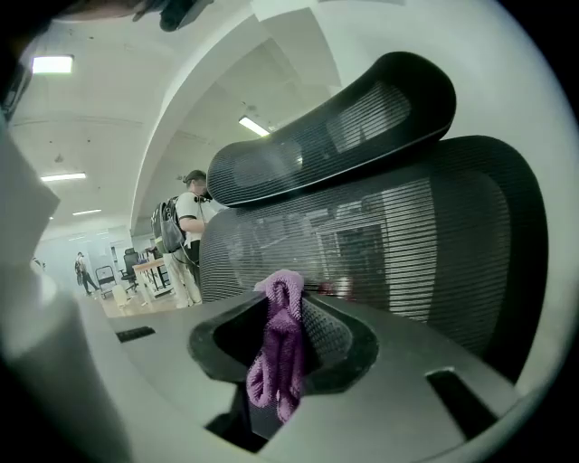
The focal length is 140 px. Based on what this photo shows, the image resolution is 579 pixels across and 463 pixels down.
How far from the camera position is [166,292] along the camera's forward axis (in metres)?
2.298

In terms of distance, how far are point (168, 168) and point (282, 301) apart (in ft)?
16.209

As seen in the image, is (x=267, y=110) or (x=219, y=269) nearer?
(x=219, y=269)

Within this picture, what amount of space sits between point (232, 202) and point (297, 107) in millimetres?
3246

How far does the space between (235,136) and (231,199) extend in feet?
12.119

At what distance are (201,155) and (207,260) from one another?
4.215m

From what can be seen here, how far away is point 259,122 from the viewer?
230.6 centimetres

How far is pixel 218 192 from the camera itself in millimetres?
231

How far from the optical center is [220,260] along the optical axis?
0.765ft

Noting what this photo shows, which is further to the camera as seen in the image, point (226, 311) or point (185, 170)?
point (185, 170)

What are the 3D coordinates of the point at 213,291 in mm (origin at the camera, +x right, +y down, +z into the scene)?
(-142, 115, 224)

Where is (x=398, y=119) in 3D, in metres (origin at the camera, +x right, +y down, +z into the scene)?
(0.123, -0.124, 0.104)

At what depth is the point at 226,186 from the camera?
9.10 inches

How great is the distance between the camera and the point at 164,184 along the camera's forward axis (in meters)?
3.547

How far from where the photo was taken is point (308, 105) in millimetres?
2246

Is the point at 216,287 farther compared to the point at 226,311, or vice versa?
the point at 216,287

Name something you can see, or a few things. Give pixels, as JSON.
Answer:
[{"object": "curved headrest", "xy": [344, 126]}, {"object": "mesh", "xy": [435, 243]}]

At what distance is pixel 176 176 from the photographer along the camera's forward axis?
11.602 feet
